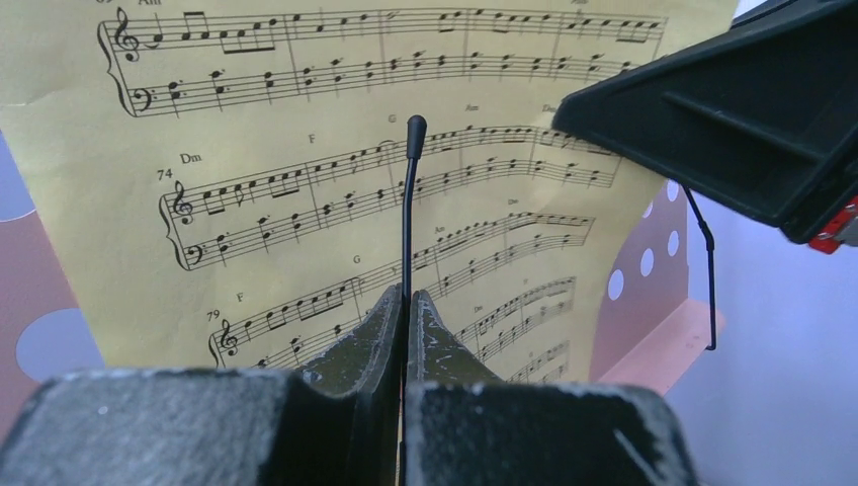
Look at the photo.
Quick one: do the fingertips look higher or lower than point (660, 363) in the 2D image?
higher

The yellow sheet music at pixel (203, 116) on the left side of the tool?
yes

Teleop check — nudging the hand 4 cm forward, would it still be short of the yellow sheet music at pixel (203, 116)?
no

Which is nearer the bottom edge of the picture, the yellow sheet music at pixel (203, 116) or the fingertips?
the fingertips

